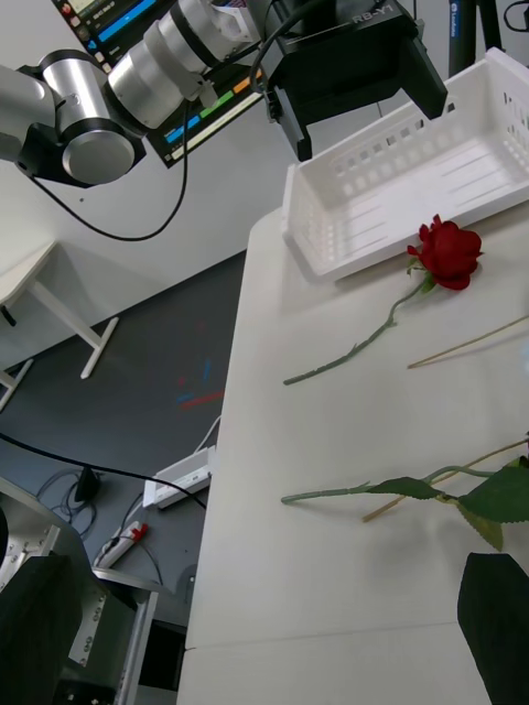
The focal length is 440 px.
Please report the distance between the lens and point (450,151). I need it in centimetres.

73.9 centimetres.

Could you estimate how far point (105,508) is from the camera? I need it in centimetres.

177.0 centimetres.

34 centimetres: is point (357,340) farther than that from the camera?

Yes.

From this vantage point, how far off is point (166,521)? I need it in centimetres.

154.3 centimetres.

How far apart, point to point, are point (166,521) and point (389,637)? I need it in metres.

1.342 metres.

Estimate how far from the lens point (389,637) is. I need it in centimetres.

33.0 centimetres.

